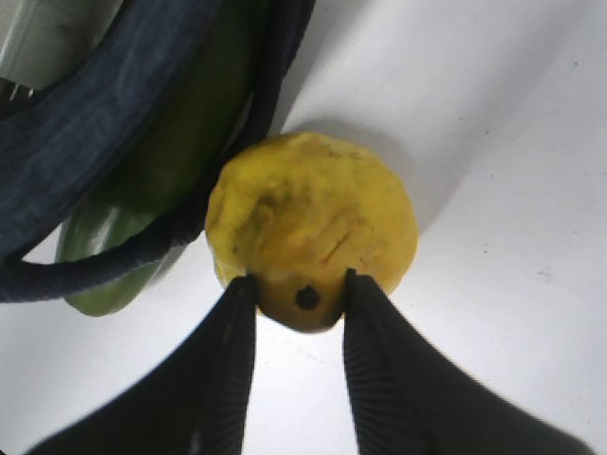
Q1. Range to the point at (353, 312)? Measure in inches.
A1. 4.1 in

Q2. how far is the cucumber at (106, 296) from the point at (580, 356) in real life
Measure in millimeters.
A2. 190 mm

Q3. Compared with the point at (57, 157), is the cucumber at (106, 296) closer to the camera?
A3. No

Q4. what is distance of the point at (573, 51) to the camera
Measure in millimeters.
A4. 175 mm

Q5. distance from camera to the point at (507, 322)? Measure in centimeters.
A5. 19.0 cm

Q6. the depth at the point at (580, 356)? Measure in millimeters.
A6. 185 mm

